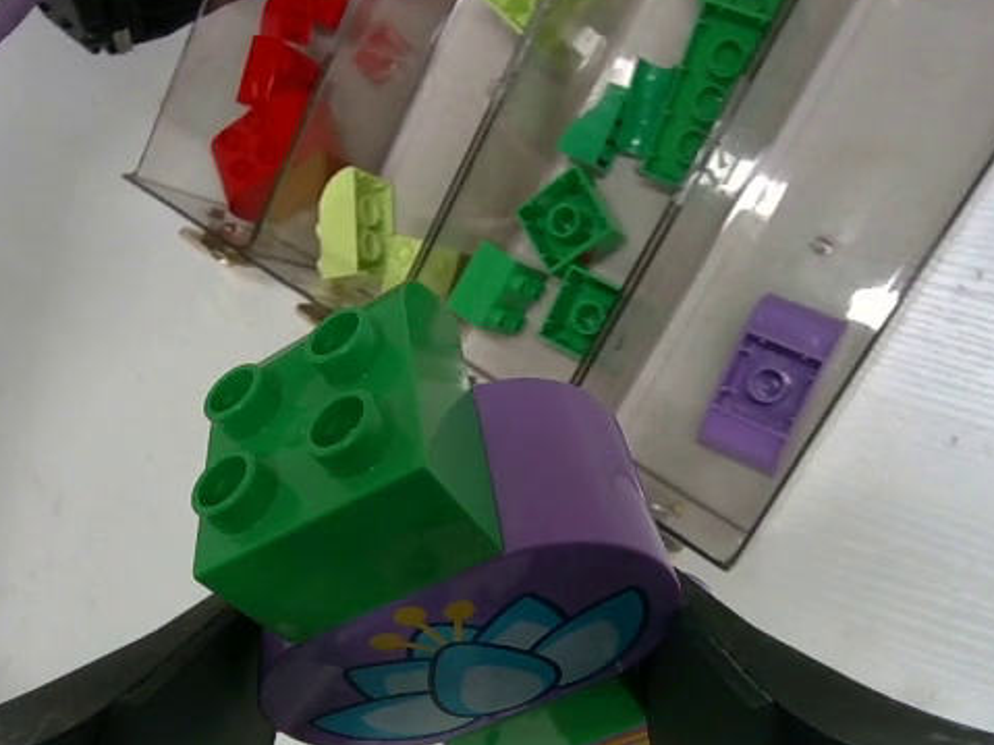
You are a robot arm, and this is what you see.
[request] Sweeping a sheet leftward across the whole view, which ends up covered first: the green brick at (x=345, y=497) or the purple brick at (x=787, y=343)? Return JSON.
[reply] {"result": "the purple brick"}
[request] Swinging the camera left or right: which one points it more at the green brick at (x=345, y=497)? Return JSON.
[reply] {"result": "left"}
